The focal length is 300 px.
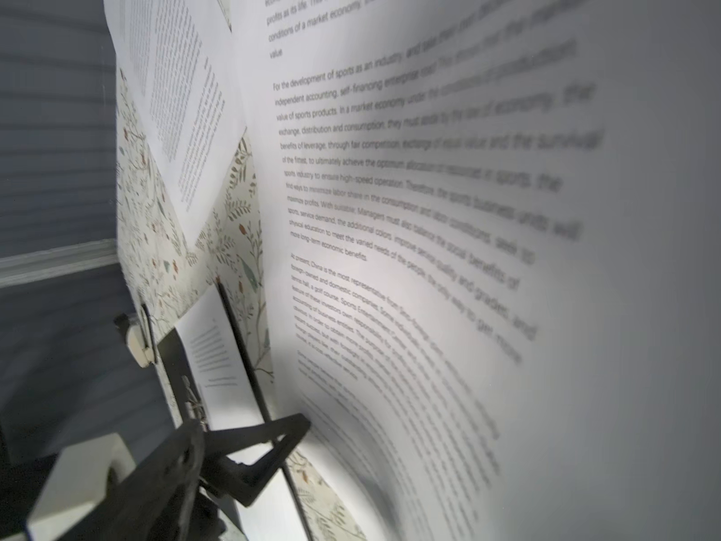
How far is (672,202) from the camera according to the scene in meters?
0.072

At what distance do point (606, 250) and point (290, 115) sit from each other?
0.440 feet

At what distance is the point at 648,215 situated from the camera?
2.94 inches

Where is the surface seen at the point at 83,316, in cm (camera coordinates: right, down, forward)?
(-70.4, 11.0, 69.9)

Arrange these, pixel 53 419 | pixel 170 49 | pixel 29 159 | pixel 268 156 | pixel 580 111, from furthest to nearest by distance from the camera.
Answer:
pixel 53 419, pixel 29 159, pixel 170 49, pixel 268 156, pixel 580 111

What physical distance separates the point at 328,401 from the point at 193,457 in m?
0.125

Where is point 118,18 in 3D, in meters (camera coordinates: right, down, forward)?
(-0.258, -0.253, 0.291)

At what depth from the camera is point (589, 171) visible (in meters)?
0.079

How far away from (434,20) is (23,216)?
826mm

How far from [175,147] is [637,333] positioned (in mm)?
330

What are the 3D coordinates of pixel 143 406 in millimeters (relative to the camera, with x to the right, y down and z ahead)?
(-551, 324, 722)

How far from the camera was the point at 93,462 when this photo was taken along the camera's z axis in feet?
0.368

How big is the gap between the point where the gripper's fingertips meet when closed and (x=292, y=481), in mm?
215

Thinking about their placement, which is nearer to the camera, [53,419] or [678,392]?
[678,392]

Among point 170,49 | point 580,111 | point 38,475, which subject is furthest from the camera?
point 170,49

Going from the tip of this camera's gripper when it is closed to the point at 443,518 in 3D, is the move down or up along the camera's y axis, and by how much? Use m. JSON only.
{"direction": "down", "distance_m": 0.056}

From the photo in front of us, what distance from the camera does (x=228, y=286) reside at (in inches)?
10.27

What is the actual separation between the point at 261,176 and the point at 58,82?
44.1cm

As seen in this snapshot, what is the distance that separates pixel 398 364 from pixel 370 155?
8.5 centimetres

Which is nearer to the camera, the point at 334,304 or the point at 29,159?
the point at 334,304

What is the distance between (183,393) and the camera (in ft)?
1.708

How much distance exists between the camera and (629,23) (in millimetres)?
69

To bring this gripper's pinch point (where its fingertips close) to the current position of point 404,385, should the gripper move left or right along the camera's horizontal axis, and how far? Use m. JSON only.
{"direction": "right", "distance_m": 0.030}

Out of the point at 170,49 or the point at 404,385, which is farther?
the point at 170,49

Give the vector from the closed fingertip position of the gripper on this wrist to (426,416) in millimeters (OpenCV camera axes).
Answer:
(39, 10, 41)

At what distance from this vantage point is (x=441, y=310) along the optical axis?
11.7cm

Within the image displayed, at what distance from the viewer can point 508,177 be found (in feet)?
0.298
